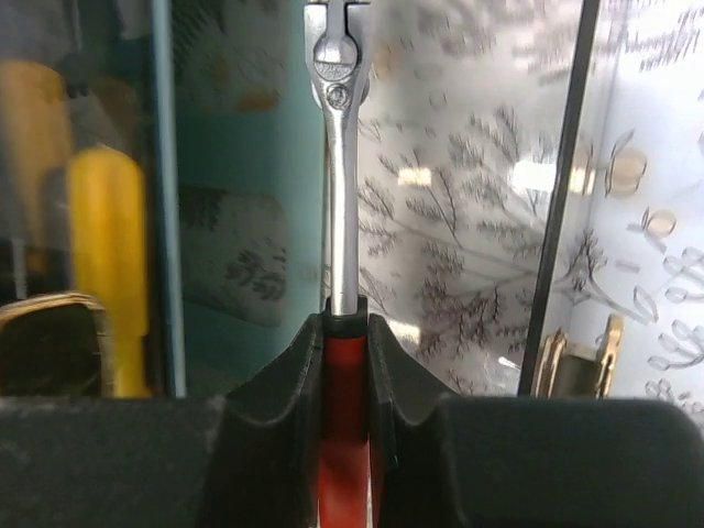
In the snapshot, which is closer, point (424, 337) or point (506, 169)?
point (506, 169)

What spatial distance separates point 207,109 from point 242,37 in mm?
43

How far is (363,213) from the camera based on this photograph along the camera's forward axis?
0.628 ft

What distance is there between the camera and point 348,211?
0.109 metres

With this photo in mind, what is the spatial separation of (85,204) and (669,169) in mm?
170

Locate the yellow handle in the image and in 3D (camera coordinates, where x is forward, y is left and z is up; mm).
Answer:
(111, 253), at (126, 71, 4)

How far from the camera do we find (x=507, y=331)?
164 millimetres

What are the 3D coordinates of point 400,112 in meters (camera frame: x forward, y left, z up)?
(0.173, -0.019, 0.063)

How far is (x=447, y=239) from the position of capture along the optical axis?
0.171 m

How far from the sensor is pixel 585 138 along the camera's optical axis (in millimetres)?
139

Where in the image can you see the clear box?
[556, 220]

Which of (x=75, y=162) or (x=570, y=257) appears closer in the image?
(x=75, y=162)

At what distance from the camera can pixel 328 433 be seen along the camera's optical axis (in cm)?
10.4

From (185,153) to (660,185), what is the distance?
228mm

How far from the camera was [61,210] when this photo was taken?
0.116 m

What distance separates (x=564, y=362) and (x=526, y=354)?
0.013 meters

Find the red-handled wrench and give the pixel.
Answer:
(342, 165)

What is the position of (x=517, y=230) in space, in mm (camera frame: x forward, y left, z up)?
(156, -60, 14)

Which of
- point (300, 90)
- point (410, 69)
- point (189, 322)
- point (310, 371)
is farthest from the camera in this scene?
point (189, 322)

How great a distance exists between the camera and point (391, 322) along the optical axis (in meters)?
0.193
